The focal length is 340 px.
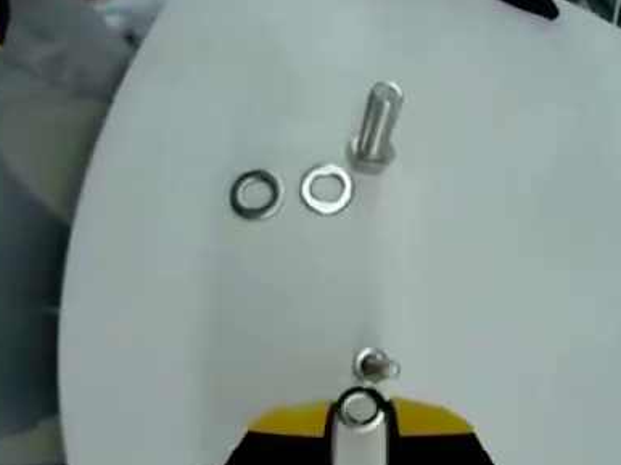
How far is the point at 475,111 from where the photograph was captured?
250 mm

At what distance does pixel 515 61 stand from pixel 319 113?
8.93 inches

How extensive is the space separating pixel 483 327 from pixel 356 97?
19.3 cm

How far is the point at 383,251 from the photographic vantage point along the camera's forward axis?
8.22 inches

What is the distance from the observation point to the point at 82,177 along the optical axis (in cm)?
24.9

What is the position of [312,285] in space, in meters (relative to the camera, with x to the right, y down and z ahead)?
(0.001, 0.032, 0.202)

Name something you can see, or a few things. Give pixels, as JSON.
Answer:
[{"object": "small washer", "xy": [361, 411]}]

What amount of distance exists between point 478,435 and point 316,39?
0.341 meters

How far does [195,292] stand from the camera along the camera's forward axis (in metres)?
0.202

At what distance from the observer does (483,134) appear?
242 millimetres

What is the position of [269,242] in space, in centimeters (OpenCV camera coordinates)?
(-2.6, 0.6, 21.2)

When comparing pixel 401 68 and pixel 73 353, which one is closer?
pixel 73 353

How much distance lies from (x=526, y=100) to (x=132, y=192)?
348mm

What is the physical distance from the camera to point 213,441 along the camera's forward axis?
0.170m

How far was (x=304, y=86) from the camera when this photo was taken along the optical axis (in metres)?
0.257

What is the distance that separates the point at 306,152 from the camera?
23.4 cm

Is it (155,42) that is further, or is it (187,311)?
(155,42)
